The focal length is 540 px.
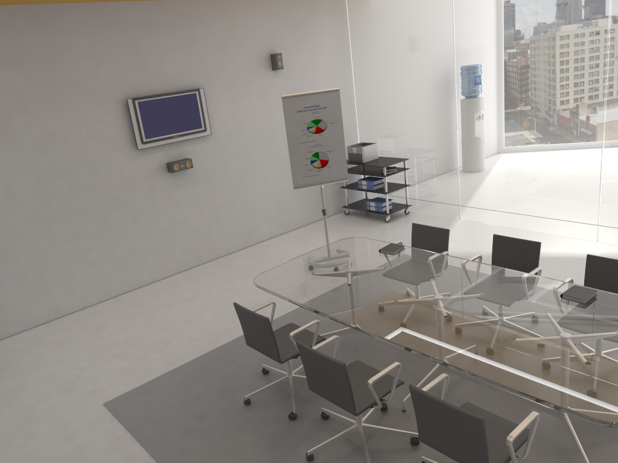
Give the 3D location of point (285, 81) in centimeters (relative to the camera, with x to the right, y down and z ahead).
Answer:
(-34, -212, 758)

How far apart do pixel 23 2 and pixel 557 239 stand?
6.39m

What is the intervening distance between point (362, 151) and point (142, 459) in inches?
217

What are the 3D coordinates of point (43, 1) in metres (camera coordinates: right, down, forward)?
(-2.63, -2.28, 5.30)

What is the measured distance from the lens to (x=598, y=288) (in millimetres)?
3991

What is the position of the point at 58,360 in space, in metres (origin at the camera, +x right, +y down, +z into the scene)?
(-2.39, 1.23, 5.10)

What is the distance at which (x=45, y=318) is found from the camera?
19.5 ft

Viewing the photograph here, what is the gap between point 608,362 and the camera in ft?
9.38

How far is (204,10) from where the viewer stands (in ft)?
21.7

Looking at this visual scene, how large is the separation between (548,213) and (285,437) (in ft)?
15.1

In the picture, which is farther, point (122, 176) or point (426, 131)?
point (426, 131)

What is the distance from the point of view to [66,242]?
19.6 feet

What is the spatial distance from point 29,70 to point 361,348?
14.2ft

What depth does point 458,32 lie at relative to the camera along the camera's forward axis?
6.83m

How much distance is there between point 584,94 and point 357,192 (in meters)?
3.83

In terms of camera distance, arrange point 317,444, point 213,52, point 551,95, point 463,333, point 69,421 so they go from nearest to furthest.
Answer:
point 463,333 → point 317,444 → point 69,421 → point 551,95 → point 213,52

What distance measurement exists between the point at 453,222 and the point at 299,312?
3176 mm

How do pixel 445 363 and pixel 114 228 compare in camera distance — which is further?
pixel 114 228

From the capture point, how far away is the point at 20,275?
5711 mm

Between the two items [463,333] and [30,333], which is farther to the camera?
[30,333]

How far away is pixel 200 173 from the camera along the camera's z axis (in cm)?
693

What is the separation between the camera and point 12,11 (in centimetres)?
528

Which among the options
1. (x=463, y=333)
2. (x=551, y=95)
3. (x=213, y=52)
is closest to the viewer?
(x=463, y=333)
